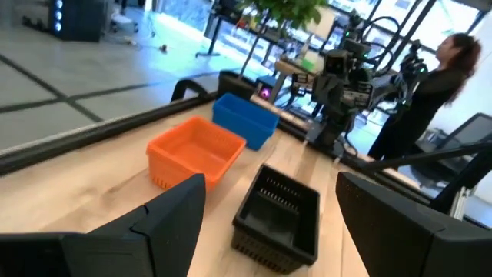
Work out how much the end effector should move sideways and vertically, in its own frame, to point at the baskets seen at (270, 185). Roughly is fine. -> Move the gripper 3 centimetres right and 17 centimetres down.
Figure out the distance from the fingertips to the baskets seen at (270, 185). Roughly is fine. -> That's about 34 centimetres.
